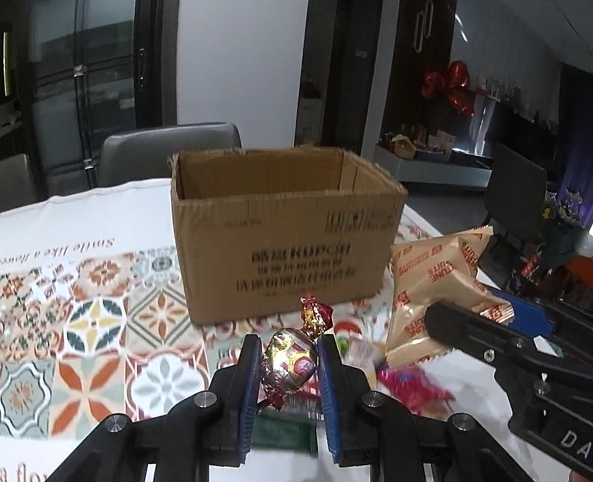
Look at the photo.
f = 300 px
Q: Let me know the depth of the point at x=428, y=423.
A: 68 millimeters.
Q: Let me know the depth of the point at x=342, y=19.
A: 2714 millimeters.
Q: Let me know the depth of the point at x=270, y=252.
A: 278 millimeters.
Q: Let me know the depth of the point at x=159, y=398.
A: 231 millimeters.
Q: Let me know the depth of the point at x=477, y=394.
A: 259 millimeters.
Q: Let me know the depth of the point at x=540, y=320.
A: 112 millimeters.
